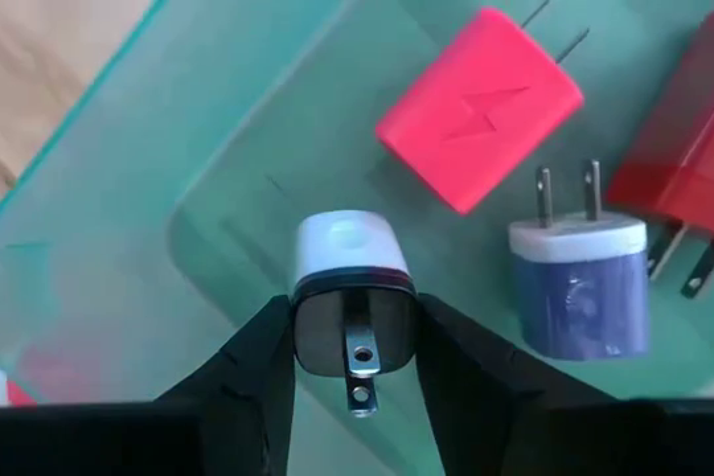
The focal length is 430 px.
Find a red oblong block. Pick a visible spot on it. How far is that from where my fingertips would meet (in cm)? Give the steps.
Where the fingertips would meet: pixel (362, 310), depth ≈ 10.9 cm
Red oblong block: pixel (489, 99), depth ≈ 9.5 cm
Forward = object depth − fingertip depth = 9.5 − 10.9 = -1.4 cm
Right of the fingertips ≈ 2.7 cm
Down from the fingertips ≈ -4.9 cm
Total distance = √(forward² + right² + down²) = √((-1.4)² + 2.7² + (-4.9)²) = 5.8 cm
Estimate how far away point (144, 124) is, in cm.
14.3
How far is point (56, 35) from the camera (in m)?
0.142
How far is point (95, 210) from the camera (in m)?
0.151
